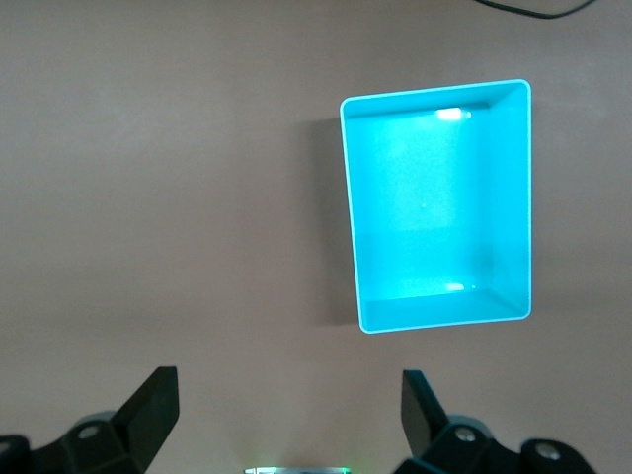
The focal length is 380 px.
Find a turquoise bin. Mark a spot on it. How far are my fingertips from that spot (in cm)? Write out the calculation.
Where the fingertips would meet: at (293, 377), depth ≈ 16.4 cm
Turquoise bin: at (437, 158), depth ≈ 58.1 cm
Forward = object depth - fingertip depth = 58.1 - 16.4 = 41.7 cm
Right of the fingertips ≈ 19.3 cm
Down from the fingertips ≈ -18.2 cm
Straight-line distance = sqrt(forward^2 + right^2 + down^2) = sqrt(41.7^2 + 19.3^2 + (-18.2)^2) = 49.4 cm
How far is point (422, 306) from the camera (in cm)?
58.0
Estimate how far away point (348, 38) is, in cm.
55.9
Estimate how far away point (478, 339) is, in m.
0.64
